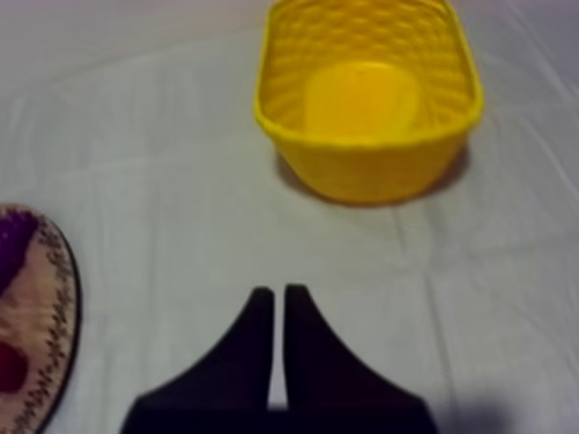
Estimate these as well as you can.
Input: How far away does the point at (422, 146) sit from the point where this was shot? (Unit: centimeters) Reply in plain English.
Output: The camera is separated from the point at (422, 146) by 30.3 cm.
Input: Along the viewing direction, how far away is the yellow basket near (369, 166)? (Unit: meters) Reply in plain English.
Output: The yellow basket near (369, 166) sits 0.326 m from the camera.
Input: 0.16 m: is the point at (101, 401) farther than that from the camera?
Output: yes
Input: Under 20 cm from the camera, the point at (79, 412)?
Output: no
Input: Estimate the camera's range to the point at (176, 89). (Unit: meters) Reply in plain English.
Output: From the lens, the point at (176, 89) is about 0.515 m away.
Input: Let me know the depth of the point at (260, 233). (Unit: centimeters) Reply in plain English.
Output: Along the camera's viewing axis, the point at (260, 233) is 39.7 cm out.
